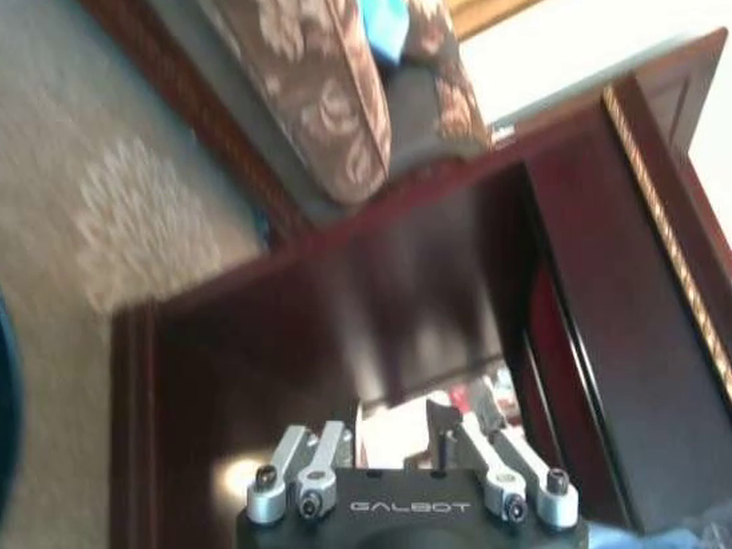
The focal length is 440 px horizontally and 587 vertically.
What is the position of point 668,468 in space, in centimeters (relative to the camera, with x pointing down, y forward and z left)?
(16.3, 47.8, -34.0)

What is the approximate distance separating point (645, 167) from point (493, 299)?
18.30 inches

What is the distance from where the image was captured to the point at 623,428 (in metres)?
0.499

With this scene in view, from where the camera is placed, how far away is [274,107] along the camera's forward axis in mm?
823

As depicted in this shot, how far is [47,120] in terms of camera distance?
0.672m

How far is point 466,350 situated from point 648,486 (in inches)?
31.04

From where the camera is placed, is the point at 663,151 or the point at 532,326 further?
the point at 532,326

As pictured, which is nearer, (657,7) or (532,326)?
(532,326)

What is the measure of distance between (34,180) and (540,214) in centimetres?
71.4

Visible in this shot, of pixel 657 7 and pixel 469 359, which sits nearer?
pixel 469 359

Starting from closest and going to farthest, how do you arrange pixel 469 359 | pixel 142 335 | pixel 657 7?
1. pixel 142 335
2. pixel 469 359
3. pixel 657 7

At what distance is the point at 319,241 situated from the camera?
25.38 inches

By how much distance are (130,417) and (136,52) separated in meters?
0.467

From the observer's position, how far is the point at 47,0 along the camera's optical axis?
72.4cm

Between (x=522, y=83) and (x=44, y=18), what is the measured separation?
2435 millimetres

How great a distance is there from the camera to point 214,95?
0.887m

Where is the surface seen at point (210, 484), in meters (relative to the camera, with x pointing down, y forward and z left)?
(0.260, 0.720, 0.257)

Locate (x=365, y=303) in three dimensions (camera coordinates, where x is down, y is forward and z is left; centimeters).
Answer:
(4.2, 83.3, 0.1)

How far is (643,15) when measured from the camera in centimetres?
238.7

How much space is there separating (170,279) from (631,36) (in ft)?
8.540

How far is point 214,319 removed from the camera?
72.1cm

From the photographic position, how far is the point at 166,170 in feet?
3.086

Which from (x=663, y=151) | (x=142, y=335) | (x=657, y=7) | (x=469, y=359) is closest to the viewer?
(x=663, y=151)
